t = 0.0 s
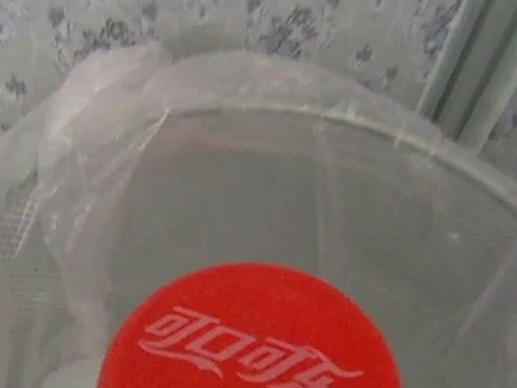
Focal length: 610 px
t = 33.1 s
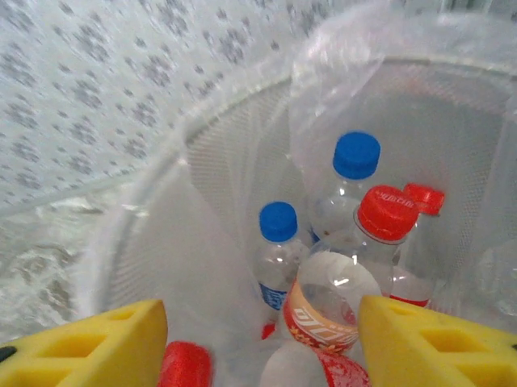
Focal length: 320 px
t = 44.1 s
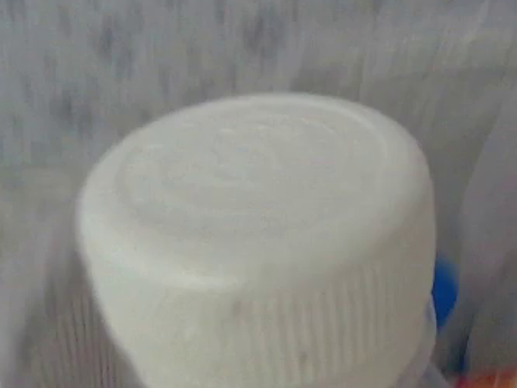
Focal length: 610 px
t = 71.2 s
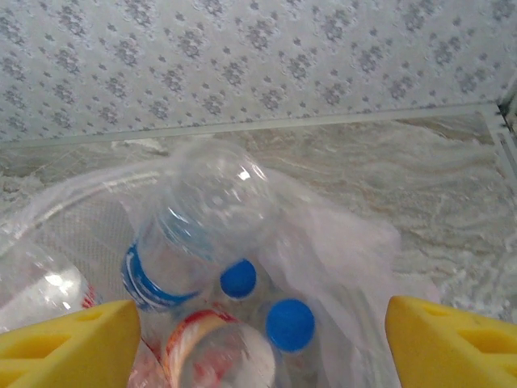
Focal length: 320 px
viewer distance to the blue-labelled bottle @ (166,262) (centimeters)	20.3
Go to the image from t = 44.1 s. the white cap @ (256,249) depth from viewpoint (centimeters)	6.4
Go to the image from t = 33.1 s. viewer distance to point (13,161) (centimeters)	56.2
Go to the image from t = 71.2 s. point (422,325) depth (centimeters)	7.5
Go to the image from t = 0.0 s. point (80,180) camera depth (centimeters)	23.9
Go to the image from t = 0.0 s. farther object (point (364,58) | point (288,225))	point (364,58)
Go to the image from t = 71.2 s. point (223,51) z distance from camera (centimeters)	52.0
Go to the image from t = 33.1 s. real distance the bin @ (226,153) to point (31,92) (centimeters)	41.0
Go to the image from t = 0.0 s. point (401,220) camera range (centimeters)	28.5
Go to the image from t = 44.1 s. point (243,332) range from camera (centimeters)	6.5
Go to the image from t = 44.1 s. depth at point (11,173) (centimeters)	57.4
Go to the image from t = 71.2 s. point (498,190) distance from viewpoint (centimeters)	46.0
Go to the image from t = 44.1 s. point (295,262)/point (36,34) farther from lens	point (36,34)
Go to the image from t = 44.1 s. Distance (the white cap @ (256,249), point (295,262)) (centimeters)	0.4
